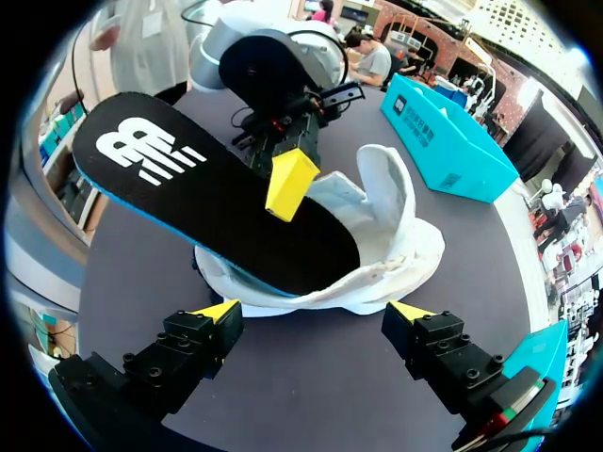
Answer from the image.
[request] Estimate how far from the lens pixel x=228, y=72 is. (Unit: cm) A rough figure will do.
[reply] Estimated at 11cm.
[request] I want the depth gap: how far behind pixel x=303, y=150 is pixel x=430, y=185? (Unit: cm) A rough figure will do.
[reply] I'd say 24cm.
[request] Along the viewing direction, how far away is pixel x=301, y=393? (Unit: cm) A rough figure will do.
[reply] 16cm, roughly.
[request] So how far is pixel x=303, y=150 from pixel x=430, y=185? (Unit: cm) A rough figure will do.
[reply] About 35cm apart.
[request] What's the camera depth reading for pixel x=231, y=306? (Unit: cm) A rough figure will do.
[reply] Around 10cm.
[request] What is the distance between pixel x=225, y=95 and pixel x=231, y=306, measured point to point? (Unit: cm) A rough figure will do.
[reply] 59cm or so.
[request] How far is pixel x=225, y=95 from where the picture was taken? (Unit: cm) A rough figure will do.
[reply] 43cm, roughly.
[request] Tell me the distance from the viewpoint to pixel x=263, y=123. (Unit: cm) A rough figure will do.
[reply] Depth: 16cm.
